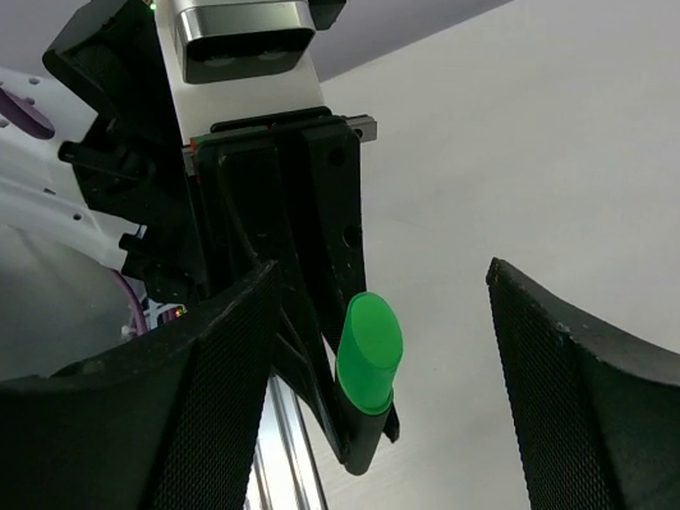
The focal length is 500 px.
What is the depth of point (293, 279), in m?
0.186
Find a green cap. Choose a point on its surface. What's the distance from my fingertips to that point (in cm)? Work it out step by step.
Where the fingertips would meet: at (383, 274), depth ≈ 14.9 cm
Green cap: at (371, 349), depth ≈ 14.7 cm
Ahead = object depth - fingertip depth = 14.7 - 14.9 = -0.2 cm
Right of the fingertips ≈ -0.4 cm
Down from the fingertips ≈ 2.2 cm
Straight-line distance = sqrt(ahead^2 + right^2 + down^2) = sqrt((-0.2)^2 + (-0.4)^2 + 2.2^2) = 2.2 cm
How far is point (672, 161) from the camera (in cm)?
50.3
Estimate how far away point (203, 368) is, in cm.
8.7
